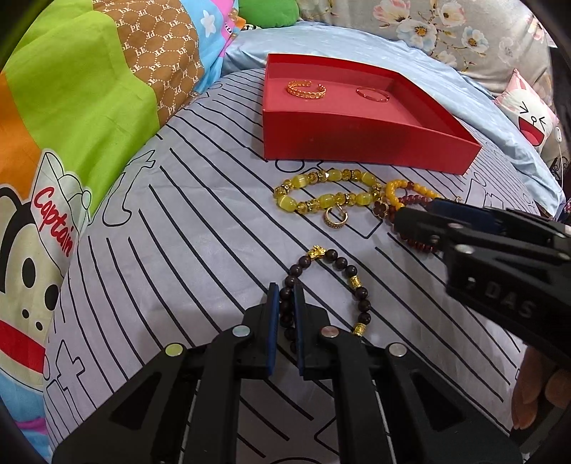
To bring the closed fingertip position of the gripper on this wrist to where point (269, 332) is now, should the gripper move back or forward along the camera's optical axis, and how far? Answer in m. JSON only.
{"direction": "back", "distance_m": 0.051}

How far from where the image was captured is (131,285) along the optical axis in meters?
0.119

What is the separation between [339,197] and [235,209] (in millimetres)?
78

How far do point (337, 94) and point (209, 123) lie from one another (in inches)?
7.83

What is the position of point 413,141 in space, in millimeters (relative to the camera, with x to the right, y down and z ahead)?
(117, -83, 164)

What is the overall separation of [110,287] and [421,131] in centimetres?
27.9

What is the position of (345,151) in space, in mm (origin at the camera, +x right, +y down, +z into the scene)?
(54, -71, 179)

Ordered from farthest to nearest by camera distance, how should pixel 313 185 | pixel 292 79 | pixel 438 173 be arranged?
pixel 292 79, pixel 438 173, pixel 313 185

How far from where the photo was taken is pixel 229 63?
346mm

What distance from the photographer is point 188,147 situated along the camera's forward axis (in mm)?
193

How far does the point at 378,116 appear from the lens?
25.2 cm

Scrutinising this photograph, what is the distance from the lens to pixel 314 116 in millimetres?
148

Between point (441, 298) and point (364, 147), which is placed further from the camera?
point (364, 147)

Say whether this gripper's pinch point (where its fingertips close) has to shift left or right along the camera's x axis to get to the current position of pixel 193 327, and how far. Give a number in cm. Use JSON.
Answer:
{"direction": "left", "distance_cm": 5.3}

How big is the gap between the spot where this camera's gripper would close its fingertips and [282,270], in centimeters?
1.2

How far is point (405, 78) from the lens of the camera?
10.60 inches

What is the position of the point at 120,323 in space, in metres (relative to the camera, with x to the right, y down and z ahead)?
(-0.108, 0.060, 0.105)

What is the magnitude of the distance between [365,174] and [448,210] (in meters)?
0.078

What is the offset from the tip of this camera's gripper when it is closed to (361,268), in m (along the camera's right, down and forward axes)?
(0.051, -0.011, 0.007)

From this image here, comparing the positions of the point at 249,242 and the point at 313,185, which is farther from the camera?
the point at 313,185

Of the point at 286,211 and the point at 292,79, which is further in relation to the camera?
the point at 292,79

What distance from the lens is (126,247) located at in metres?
0.133

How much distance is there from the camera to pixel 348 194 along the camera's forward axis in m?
0.163

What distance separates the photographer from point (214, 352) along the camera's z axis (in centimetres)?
6.5

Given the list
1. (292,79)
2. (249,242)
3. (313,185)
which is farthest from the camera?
(292,79)

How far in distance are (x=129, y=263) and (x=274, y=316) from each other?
11.3 cm

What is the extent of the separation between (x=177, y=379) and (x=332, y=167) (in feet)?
0.612
